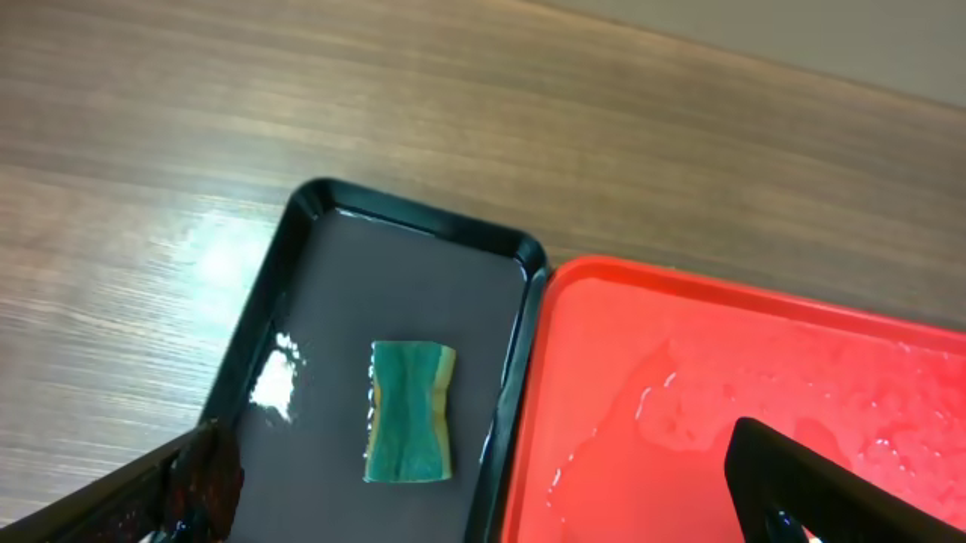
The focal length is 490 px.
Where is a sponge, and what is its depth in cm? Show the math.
Pixel: (411, 411)
Edges: (407, 482), (413, 340)
Apparent size = √((413 − 407)² + (482 − 340)²) = 142 px
True size ≈ 8.9 cm
Distance = focal length × true size / apparent size = 490 × 8.9 / 142 = 30.7 cm
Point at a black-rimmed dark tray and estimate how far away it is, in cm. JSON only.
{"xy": [302, 347], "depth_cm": 35.1}
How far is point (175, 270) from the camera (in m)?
0.360
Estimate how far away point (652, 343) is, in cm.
37.6
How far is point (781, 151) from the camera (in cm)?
44.3
